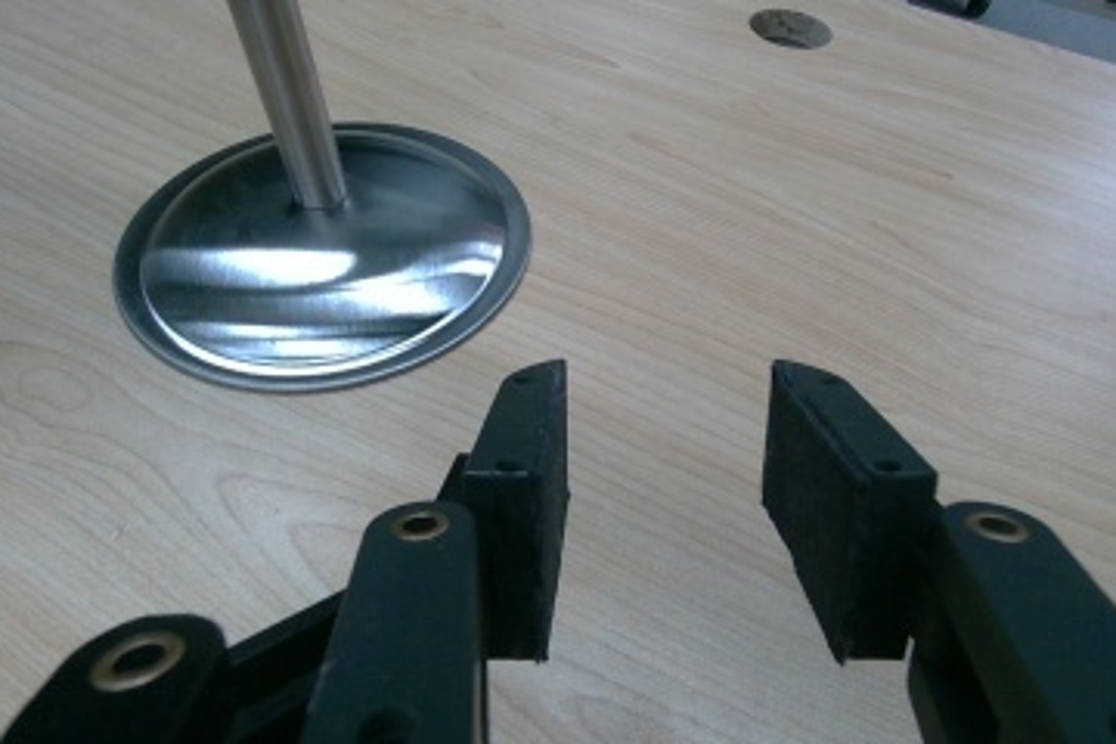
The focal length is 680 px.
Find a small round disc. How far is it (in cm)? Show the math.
Position in the image: (286, 299)
Opposite edges: (115, 292), (528, 226)
Apparent size = sqrt((528 - 115)**2 + (292 - 226)**2) = 418 px
Physical size ~ 14.4 cm
Distance = focal length * physical size / apparent size = 680 * 14.4 / 418 = 23.4 cm
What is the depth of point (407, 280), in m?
0.235
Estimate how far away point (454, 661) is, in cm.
5.3
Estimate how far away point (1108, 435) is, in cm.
22.6
